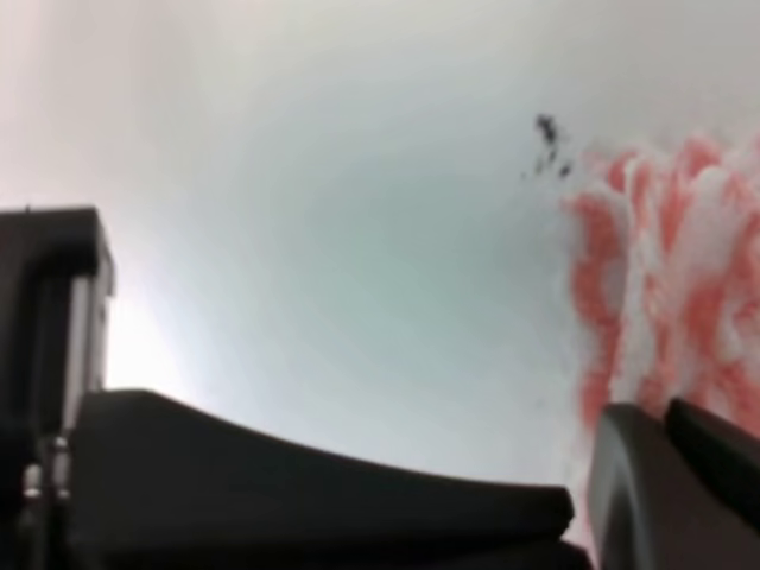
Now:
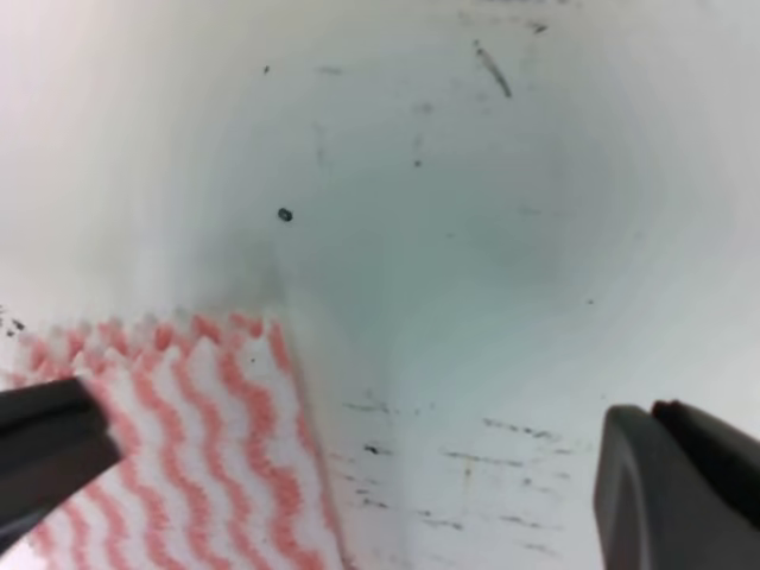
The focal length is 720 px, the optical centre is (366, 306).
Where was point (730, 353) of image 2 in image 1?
out of view
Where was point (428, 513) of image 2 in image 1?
out of view
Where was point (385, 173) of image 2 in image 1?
out of view
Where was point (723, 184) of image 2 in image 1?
out of view
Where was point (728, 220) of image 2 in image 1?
out of view
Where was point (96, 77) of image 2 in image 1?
out of view
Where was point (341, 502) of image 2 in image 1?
out of view
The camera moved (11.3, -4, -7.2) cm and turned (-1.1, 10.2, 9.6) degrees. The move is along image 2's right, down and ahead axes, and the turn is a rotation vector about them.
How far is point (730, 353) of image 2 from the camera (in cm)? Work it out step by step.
Match in image 1: out of view, so can't triangulate
Estimated depth ~ 15.8 cm
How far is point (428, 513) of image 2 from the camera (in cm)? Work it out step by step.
Match in image 1: out of view, so can't triangulate
Estimated depth ~ 19.1 cm
